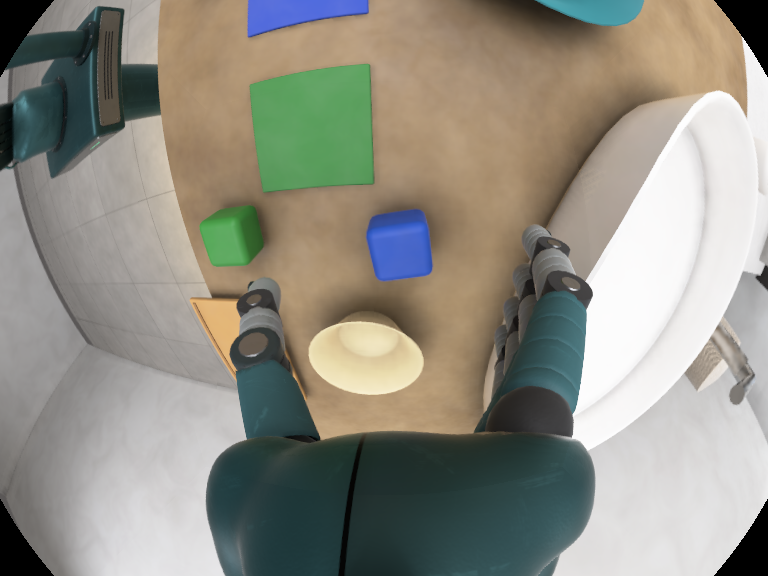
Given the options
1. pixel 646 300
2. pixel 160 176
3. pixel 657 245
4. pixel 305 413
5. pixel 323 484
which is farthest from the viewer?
pixel 160 176

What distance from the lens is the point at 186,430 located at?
1.641 metres

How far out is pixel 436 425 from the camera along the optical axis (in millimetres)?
479

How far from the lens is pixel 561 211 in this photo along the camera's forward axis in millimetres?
202

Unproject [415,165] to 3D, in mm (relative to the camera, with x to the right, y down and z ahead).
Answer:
(27, -107, 212)

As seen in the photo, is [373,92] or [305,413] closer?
[305,413]

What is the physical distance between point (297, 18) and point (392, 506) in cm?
28.4

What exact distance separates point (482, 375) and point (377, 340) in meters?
0.181

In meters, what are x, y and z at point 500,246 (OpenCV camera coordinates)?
(0.120, -0.043, 0.252)

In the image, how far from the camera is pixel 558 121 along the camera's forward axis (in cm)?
17.1

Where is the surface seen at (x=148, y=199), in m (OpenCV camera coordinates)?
(-1.380, -0.519, 1.048)

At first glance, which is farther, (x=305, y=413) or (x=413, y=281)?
(x=413, y=281)

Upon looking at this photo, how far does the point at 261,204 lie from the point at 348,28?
0.613 feet

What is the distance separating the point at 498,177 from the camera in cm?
21.1

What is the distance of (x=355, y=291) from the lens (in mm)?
294

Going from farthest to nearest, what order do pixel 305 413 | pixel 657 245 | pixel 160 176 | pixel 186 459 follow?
pixel 186 459 → pixel 160 176 → pixel 657 245 → pixel 305 413

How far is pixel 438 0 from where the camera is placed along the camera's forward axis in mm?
120

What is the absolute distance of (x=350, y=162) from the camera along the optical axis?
0.210m

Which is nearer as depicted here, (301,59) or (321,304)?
(301,59)

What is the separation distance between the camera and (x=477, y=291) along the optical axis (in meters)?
0.285

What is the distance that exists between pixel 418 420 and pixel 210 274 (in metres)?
0.437

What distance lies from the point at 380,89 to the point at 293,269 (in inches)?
7.98

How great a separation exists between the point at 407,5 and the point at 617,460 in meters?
1.678
